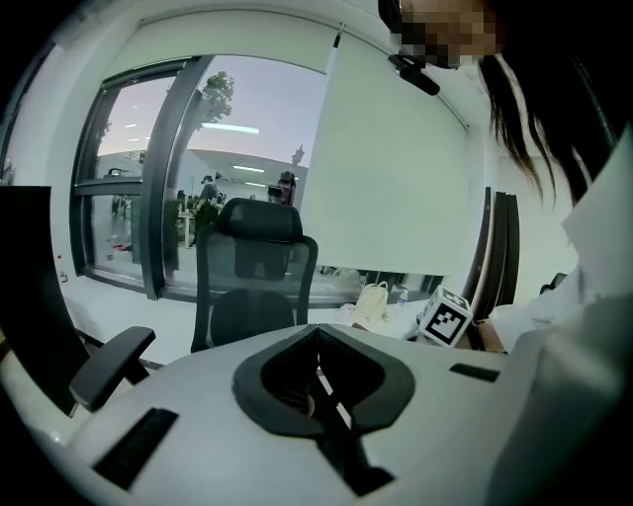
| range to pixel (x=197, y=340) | 42 centimetres |
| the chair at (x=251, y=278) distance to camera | 57 centimetres |
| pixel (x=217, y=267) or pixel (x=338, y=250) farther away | pixel (x=338, y=250) |
